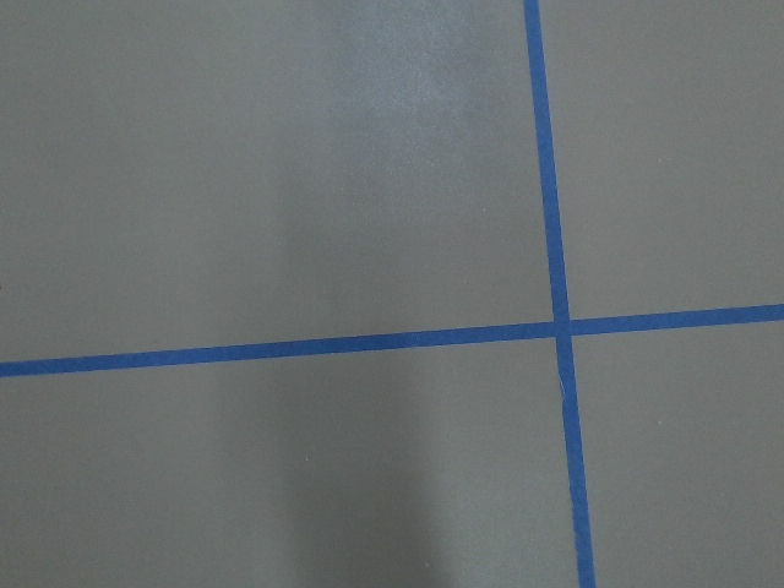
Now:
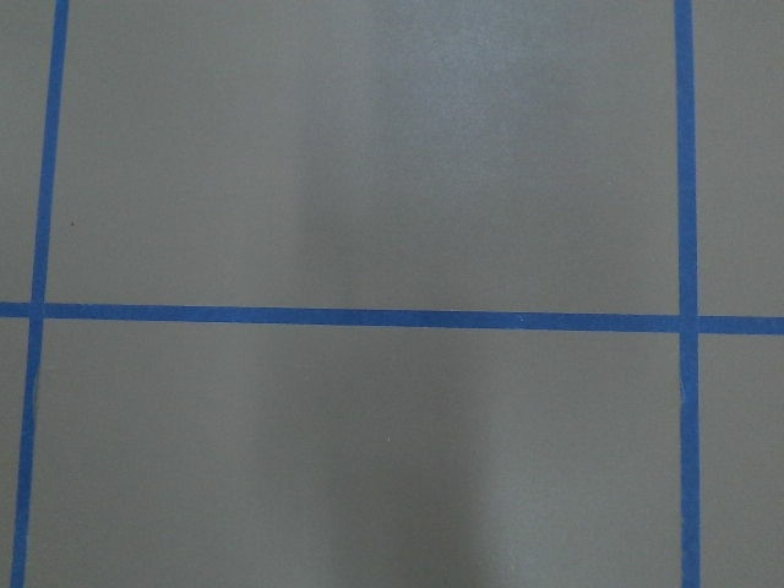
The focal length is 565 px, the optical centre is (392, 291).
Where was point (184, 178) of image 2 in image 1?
[100, 234]
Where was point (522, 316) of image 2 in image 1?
[416, 334]
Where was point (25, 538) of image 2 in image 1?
out of view
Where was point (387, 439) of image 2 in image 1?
[305, 458]
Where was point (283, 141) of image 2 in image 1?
[189, 193]
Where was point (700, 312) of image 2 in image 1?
[570, 317]
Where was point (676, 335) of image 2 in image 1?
[553, 339]
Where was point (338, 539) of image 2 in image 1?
[267, 556]
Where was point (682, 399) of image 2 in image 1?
[563, 396]
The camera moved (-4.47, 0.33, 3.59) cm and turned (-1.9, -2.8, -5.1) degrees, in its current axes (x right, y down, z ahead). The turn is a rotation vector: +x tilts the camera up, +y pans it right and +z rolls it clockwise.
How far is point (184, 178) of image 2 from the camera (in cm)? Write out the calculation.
Same point in image 1: (100, 234)
Lens distortion: small
Corrected for the turn = (100, 234) rotated by (1.9, 2.8, 5.1) degrees = (140, 192)
Disparity in x = 140 - 184 = -44 px
Pixels from centre = 140 - 392 = -252 px
Depth = (focal length * move right - pixels from centre * move ahead) / disparity = (565 * (-4.47) - (-252) * 3.59) / (-44) = (-2525.55 - (-904.68)) / (-44) = -1620.87 / (-44) = 36.8 cm
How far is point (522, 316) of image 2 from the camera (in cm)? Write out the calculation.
Same point in image 1: (416, 334)
Lens distortion: small
Corrected for the turn = (416, 334) rotated by (1.9, 2.8, 5.1) degrees = (441, 319)
Disparity in x = 441 - 522 = -81 px
Pixels from centre = 441 - 392 = 49 px
Depth = (focal length * move right - pixels from centre * move ahead) / disparity = (565 * (-4.47) - 49 * 3.59) / (-81) = (-2525.55 - 175.91) / (-81) = -2701.46 / (-81) = 33.4 cm
